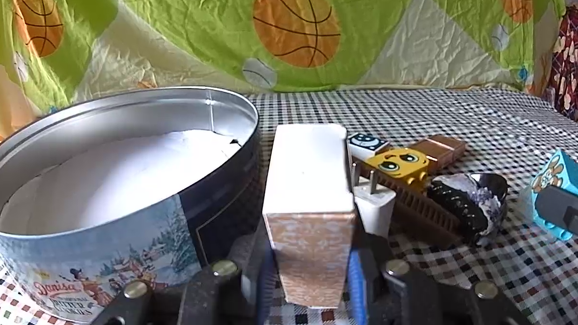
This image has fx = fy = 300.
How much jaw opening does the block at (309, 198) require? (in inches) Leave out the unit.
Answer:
1.0
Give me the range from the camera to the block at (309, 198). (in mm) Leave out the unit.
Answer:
81
